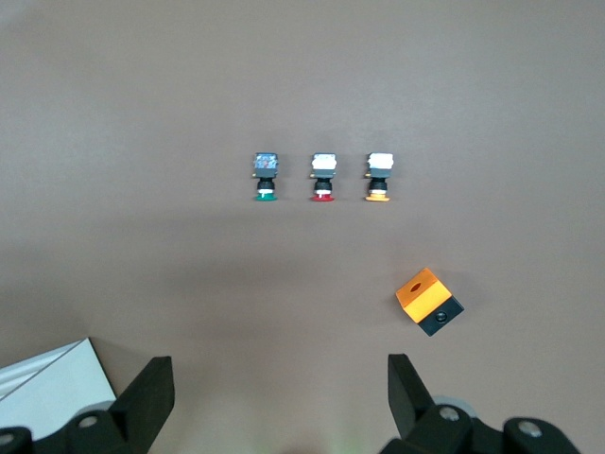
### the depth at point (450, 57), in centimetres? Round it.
Depth: 57 cm.

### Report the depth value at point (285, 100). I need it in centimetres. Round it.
About 60 cm.

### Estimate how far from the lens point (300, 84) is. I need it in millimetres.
590 mm, roughly.

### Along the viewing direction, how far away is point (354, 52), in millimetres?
Looks like 575 mm.

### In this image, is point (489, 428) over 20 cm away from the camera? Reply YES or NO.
NO

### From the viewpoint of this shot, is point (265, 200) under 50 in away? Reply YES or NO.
YES

